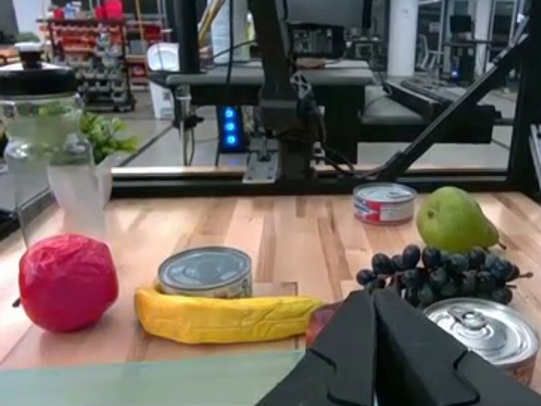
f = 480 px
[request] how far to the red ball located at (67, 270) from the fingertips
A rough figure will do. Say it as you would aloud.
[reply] Thirty-five centimetres
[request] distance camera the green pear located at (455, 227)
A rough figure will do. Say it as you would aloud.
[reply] Fifty-two centimetres
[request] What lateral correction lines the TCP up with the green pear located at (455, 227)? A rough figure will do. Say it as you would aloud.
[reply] Right by thirteen centimetres
